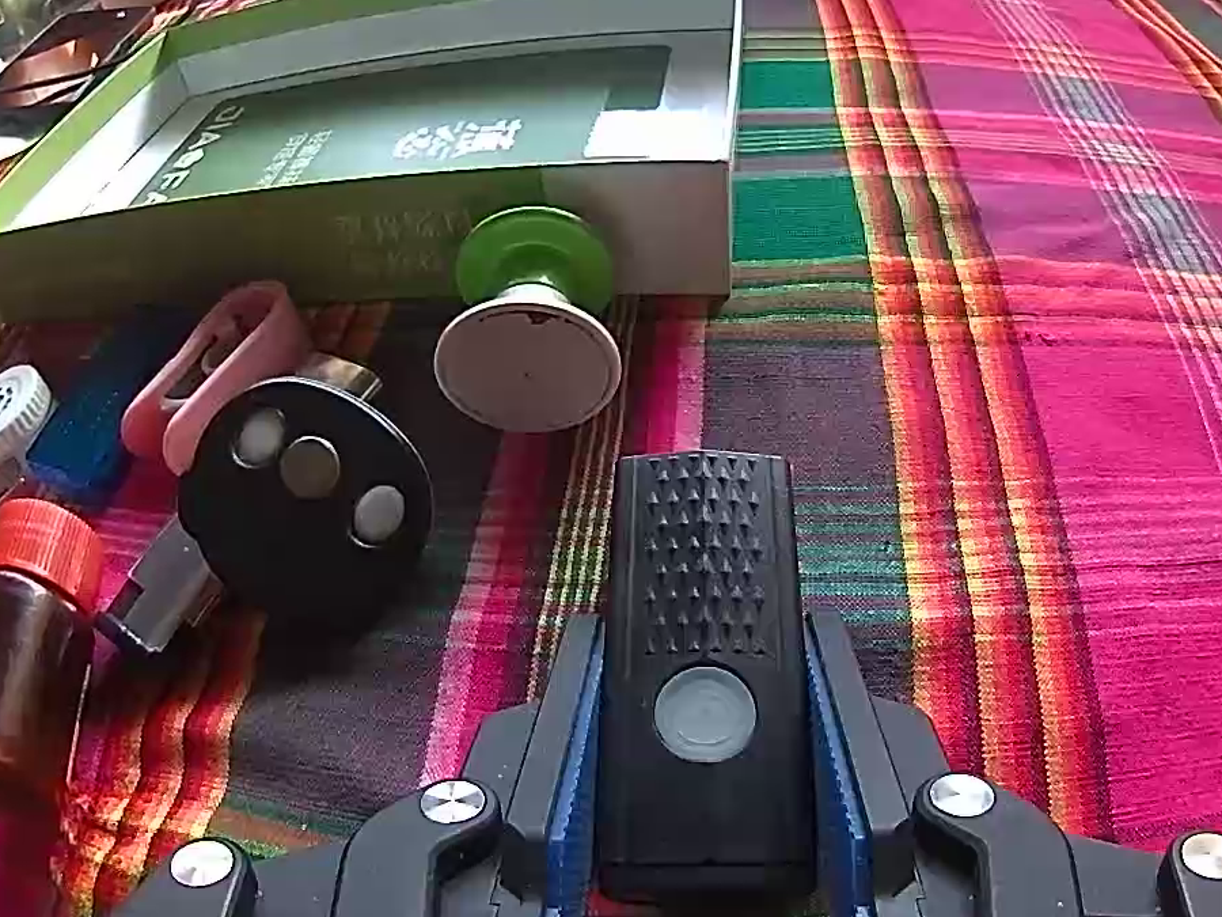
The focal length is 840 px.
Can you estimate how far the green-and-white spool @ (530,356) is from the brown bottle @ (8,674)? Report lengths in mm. approx 111 mm
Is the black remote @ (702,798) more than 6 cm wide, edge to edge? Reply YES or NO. NO
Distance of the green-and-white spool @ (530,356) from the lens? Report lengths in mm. Maybe 146 mm.
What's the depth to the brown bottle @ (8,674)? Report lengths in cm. Approximately 10.1 cm.
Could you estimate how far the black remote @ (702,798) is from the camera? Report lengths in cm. About 9.5 cm from the camera.
